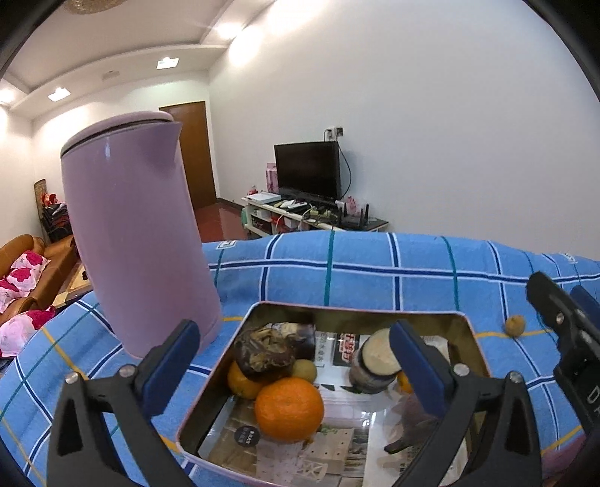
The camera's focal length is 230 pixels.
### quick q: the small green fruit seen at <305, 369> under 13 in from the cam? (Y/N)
Y

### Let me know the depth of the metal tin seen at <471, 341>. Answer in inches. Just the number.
5.4

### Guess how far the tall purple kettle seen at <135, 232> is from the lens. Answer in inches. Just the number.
5.6

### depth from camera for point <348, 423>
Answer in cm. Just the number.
13.4

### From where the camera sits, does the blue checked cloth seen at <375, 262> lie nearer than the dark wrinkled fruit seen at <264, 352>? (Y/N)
N

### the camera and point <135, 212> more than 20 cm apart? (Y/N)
N

